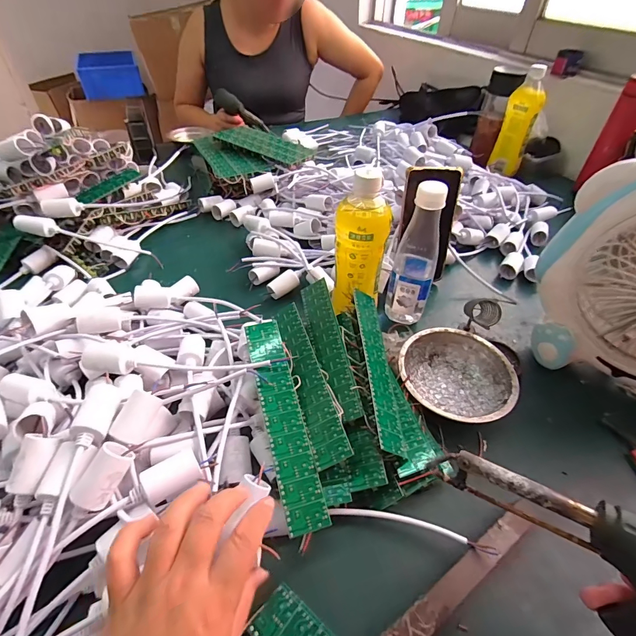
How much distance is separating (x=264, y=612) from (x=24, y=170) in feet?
2.25

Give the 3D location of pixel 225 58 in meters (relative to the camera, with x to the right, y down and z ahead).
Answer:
(-0.270, -0.760, 1.069)

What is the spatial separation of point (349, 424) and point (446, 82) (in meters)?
1.25

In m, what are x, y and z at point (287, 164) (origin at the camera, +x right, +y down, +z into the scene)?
(-0.060, -0.305, 0.726)

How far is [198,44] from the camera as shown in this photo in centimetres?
104.6

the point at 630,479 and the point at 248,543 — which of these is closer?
the point at 248,543

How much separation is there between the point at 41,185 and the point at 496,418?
70.2cm

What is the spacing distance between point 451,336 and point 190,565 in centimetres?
36.6

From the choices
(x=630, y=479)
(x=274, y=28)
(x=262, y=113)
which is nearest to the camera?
(x=630, y=479)

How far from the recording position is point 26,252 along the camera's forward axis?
0.59m

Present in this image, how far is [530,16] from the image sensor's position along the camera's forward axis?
2.981 ft

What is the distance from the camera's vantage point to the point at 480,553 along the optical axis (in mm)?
302

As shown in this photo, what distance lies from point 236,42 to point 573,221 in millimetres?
1066

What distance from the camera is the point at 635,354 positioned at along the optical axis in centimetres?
41.3

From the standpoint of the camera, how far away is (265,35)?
1019 mm

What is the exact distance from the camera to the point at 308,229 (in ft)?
2.06

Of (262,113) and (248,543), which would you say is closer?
(248,543)

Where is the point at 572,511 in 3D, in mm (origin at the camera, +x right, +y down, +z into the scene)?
(161, 123, 232)

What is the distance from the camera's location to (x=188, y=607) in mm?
208

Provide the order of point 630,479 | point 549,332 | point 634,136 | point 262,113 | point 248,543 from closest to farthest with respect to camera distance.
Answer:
point 248,543, point 630,479, point 549,332, point 634,136, point 262,113

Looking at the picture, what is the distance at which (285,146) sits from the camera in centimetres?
78.9

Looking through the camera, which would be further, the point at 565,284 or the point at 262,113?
the point at 262,113

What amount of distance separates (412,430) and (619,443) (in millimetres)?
236
